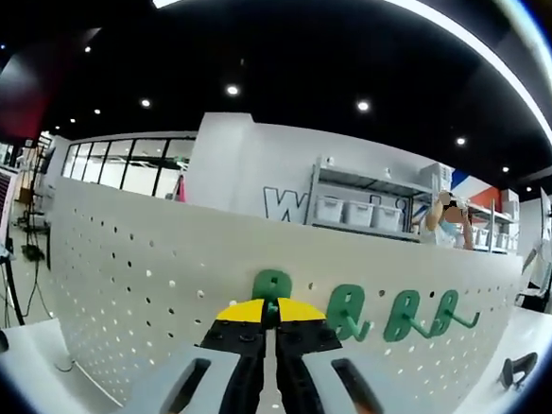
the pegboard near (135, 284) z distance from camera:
14 cm
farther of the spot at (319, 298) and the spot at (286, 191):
the spot at (286, 191)
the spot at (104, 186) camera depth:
15 cm
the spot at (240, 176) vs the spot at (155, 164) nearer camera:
the spot at (240, 176)
